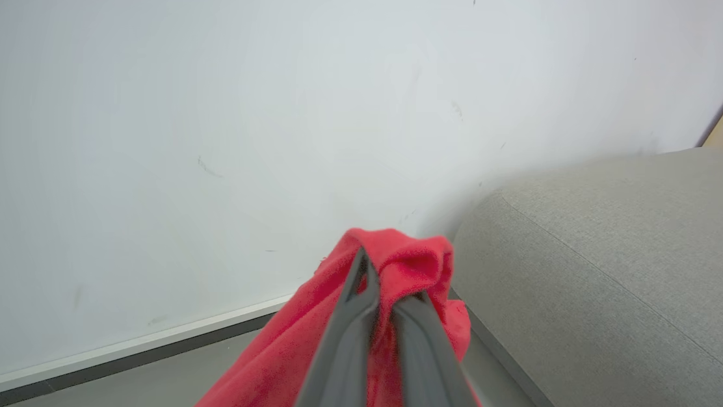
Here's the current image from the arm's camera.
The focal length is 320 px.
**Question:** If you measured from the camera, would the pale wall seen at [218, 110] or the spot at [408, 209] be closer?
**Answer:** The pale wall seen at [218, 110]

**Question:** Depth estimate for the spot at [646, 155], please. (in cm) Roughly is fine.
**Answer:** 108 cm

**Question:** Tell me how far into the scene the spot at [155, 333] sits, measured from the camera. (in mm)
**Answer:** 556 mm

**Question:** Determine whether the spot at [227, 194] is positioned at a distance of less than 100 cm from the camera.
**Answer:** Yes

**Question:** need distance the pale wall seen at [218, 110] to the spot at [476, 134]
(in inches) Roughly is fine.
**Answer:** 19 in

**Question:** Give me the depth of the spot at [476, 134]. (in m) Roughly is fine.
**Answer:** 0.66 m

